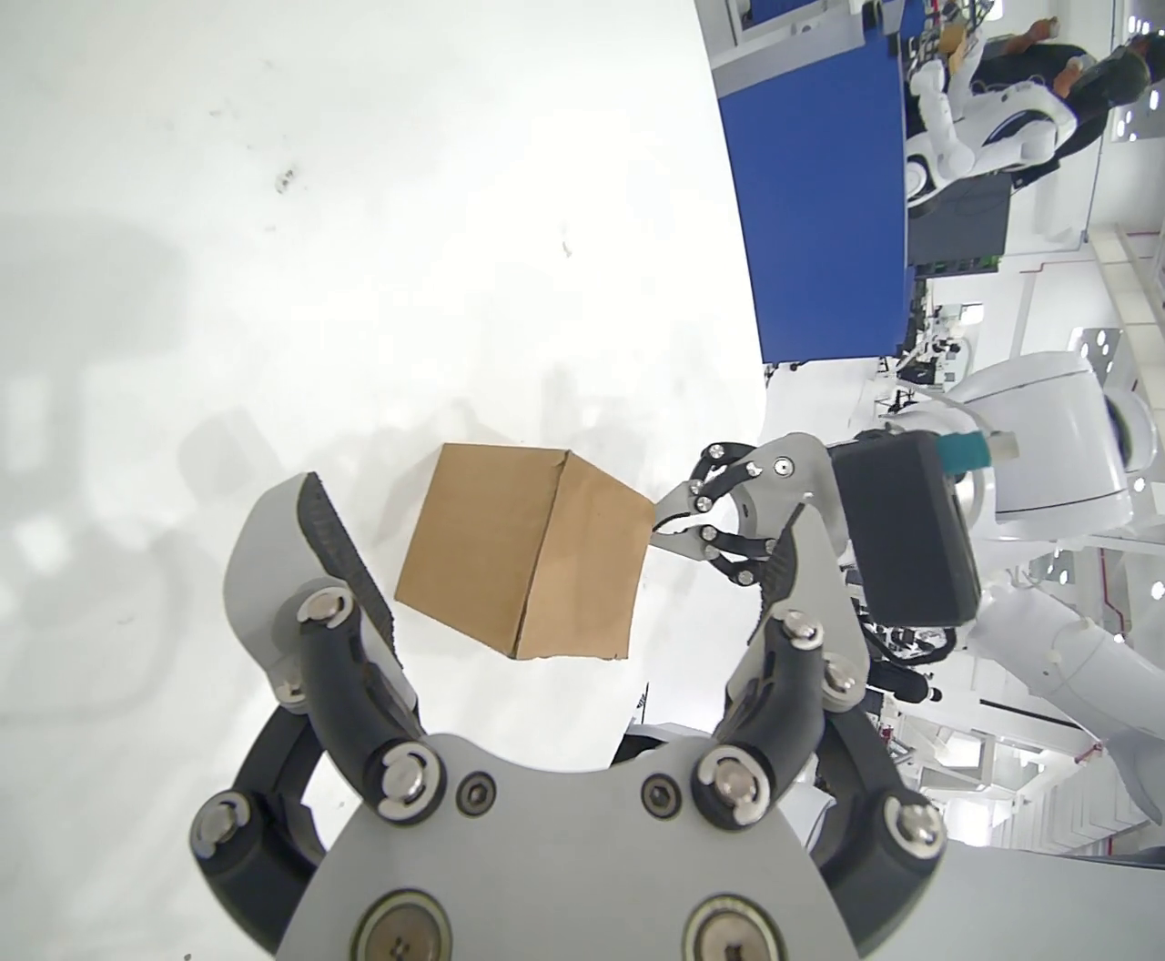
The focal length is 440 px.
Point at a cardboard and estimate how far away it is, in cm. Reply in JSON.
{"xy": [528, 549], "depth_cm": 16.4}
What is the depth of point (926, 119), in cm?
142.5
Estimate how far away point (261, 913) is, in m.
0.056
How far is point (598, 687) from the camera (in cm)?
35.5
